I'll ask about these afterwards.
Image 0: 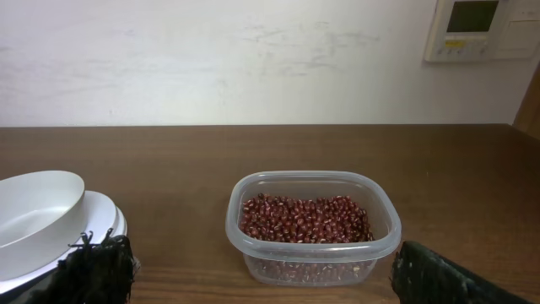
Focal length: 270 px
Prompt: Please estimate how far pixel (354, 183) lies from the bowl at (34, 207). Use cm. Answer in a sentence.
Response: The real-world distance between pixel (354, 183) and the bowl at (34, 207) is approximately 36.4 cm.

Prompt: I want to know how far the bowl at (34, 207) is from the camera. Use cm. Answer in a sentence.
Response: The distance between the camera and the bowl at (34, 207) comes out to 30.6 cm.

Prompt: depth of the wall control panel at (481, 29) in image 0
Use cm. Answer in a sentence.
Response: From where the picture was taken, the wall control panel at (481, 29) in image 0 is about 52.4 cm away.

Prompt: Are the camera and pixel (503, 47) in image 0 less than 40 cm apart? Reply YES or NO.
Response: NO

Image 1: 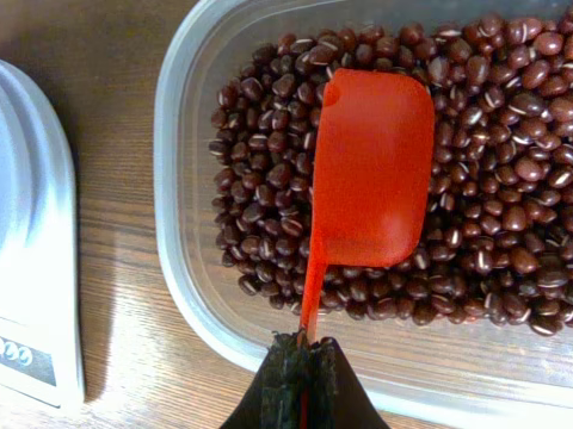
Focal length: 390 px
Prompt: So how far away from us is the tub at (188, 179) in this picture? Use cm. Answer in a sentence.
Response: The camera is separated from the tub at (188, 179) by 12.8 cm.

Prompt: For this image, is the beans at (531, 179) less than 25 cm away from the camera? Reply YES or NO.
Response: YES

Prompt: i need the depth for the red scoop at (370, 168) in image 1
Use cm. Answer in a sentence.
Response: The distance between the lens and the red scoop at (370, 168) in image 1 is 9.8 cm.

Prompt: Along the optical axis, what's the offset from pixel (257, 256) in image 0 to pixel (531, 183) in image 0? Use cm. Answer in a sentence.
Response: The depth gap between pixel (257, 256) in image 0 and the farther pixel (531, 183) in image 0 is 19.7 cm.

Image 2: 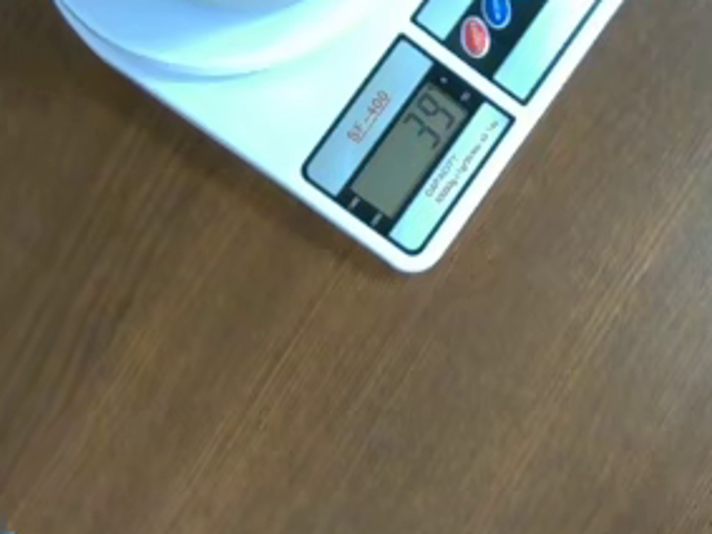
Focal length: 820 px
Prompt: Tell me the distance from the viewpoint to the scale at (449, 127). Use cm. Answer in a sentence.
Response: Relative to the camera, the scale at (449, 127) sits at a depth of 31.7 cm.

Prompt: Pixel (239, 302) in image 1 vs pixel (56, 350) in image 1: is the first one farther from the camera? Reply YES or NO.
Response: NO

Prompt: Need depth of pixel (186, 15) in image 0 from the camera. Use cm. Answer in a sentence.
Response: Along the camera's viewing axis, pixel (186, 15) in image 0 is 52.8 cm out.

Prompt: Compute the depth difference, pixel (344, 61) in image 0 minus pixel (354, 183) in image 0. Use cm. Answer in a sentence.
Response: The front-to-back separation from pixel (354, 183) in image 0 back to pixel (344, 61) in image 0 is 25.3 cm.

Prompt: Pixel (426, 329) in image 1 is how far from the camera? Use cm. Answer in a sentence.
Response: In camera coordinates, pixel (426, 329) in image 1 has a depth of 16.4 cm.

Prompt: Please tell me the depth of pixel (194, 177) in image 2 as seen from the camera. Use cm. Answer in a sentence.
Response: The camera depth at pixel (194, 177) in image 2 is 33.9 cm.

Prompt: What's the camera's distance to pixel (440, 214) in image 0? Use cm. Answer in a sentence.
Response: The camera is separated from pixel (440, 214) in image 0 by 36.4 cm.

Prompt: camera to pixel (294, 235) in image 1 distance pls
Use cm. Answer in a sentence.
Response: Along the camera's viewing axis, pixel (294, 235) in image 1 is 12.6 cm out.

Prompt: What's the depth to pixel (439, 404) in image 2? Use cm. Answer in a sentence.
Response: Along the camera's viewing axis, pixel (439, 404) in image 2 is 32.2 cm out.

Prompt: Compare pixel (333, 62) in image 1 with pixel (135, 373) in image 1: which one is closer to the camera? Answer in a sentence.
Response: Of pixel (333, 62) in image 1 and pixel (135, 373) in image 1, the camera is closer to pixel (333, 62) in image 1.

